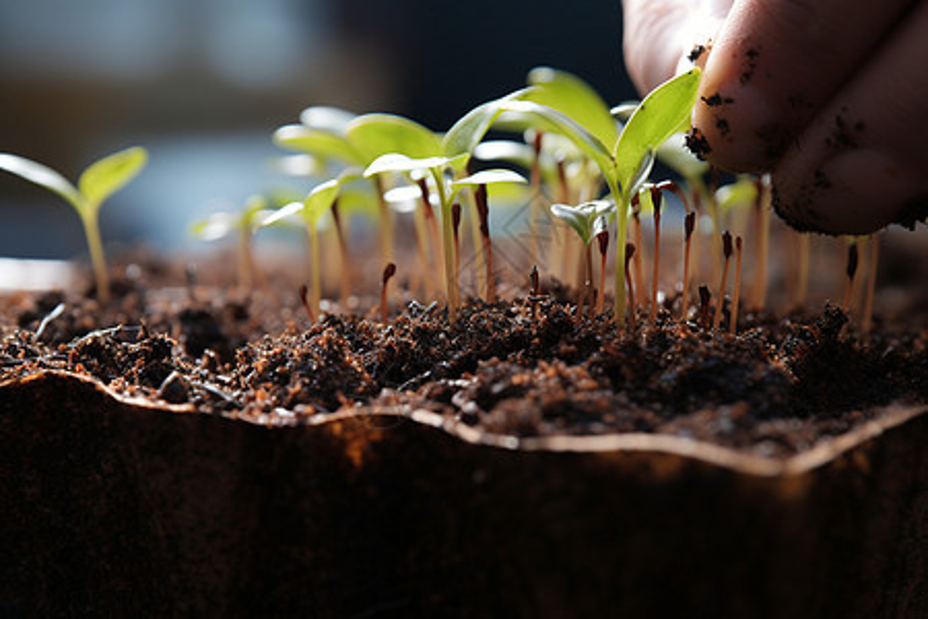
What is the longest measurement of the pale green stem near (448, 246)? 23 mm.
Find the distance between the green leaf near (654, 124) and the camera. 141 mm.
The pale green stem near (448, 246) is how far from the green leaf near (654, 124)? 38 mm.
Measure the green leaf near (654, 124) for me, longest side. 18 mm.
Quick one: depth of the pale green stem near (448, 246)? 161 mm.
